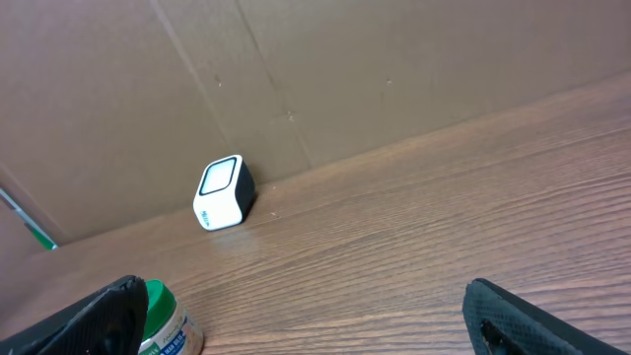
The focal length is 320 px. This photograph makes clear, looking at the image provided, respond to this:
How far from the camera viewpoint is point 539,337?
0.213 feet

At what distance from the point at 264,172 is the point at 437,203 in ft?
1.28

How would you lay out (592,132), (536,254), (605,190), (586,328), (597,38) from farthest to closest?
(597,38) > (592,132) > (605,190) > (536,254) > (586,328)

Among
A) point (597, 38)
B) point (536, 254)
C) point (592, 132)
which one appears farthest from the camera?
point (597, 38)

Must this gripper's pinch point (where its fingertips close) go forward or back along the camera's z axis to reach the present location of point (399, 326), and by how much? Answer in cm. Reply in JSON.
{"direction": "forward", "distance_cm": 18.3}

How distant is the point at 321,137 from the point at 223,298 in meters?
0.35

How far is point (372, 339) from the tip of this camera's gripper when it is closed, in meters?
0.22

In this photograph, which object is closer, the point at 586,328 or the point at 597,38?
the point at 586,328

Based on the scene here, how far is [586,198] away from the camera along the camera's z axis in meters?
0.32

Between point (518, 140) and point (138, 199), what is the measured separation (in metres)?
0.81

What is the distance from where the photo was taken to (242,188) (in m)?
0.59

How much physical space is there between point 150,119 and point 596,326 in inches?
29.14

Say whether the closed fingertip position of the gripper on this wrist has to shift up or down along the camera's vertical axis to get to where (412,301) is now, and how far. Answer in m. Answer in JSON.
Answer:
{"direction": "down", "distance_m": 0.081}

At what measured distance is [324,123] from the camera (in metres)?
0.61

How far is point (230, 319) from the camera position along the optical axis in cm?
36.7

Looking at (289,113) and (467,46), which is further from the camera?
(289,113)

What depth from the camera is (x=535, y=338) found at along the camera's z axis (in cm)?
6.6

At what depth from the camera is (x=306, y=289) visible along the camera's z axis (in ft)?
1.19

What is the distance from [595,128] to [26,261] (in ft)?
4.22

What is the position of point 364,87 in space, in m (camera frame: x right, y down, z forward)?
(0.092, -0.158, 0.570)

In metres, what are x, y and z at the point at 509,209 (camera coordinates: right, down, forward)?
(0.214, 0.037, 0.346)

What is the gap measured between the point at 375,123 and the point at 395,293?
1.181 ft

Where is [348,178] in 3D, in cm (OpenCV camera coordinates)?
(6.2, 0.5, 55.6)

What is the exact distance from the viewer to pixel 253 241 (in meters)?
0.50

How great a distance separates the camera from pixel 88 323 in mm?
70

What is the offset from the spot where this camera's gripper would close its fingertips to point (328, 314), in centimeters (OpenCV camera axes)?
(1.6, 10.4, 22.6)

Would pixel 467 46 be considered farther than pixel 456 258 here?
Yes
